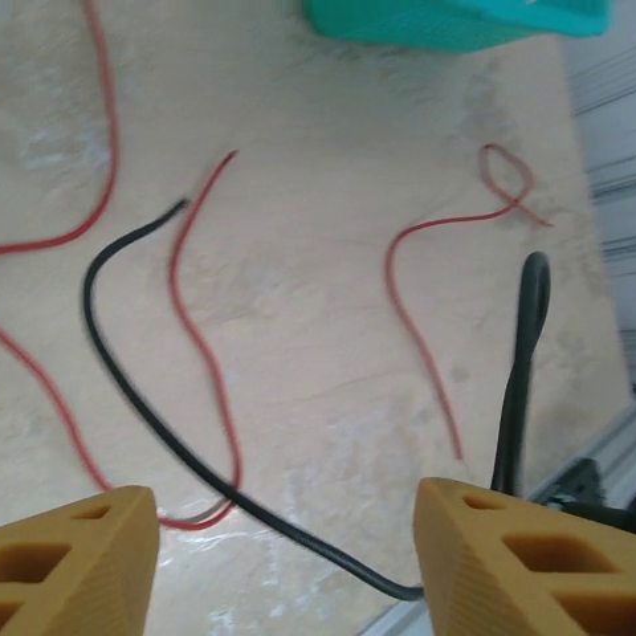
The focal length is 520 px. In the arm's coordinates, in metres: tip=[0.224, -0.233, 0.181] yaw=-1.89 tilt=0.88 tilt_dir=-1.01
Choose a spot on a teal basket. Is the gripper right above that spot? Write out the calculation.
Teal basket: pixel (448, 25)
Going straight down, the gripper lands at: (46, 446)
Error right in the image ≈ 0.214 m
Error up in the image ≈ 0.272 m
Image right, in the arm's axes = (cos(yaw), sin(yaw)) = (cos(-1.89), sin(-1.89)) = (-0.314, -0.949)
Image up, in the arm's axes = (-sin(yaw), cos(yaw)) = (0.949, -0.314)
Move = error right × image right + error up × image up = 0.214 × (-0.314, -0.949) + 0.272 × (0.949, -0.314) = (0.191, -0.288) m
Goal = tip + move = (0.224, -0.233) + (0.191, -0.288) = (0.415, -0.521) m
Distance to move = √(0.191² + (-0.288)²) = 0.346 m
Lined up (within 0.02 m)? 0.346 ≥ 0.02, so no
